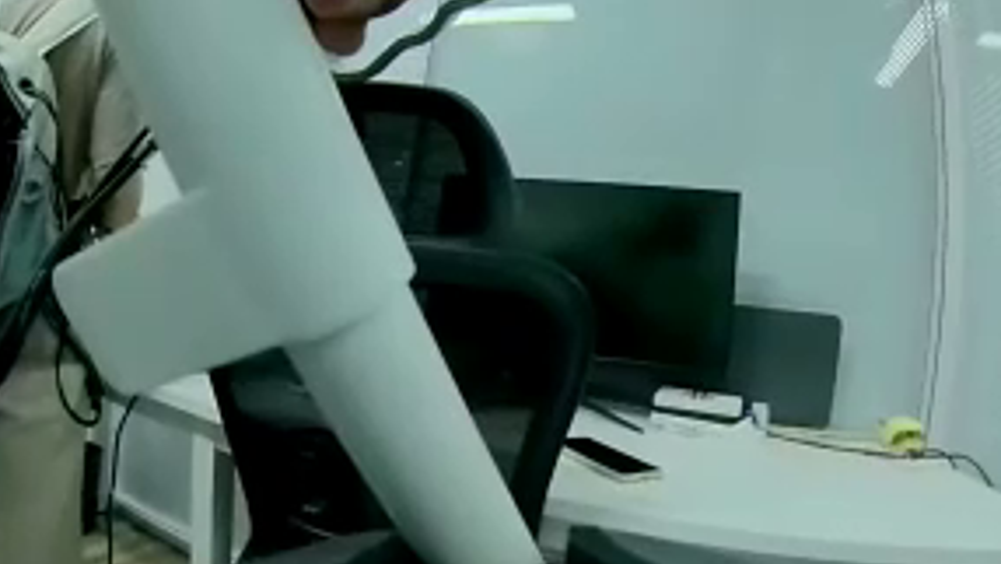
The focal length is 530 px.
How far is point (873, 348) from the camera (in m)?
0.982
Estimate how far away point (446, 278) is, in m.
0.476
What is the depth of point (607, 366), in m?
1.016
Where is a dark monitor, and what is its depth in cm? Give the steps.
Position in the image: (652, 253)
Edge pixels: (616, 363), (628, 188)
Apparent span = √((628 − 616)² + (363 − 188)²) = 175 px
Physical span ≈ 34.5 cm
Distance = focal length × physical span / apparent span = 530 × 34.5 / 175 = 104.5 cm
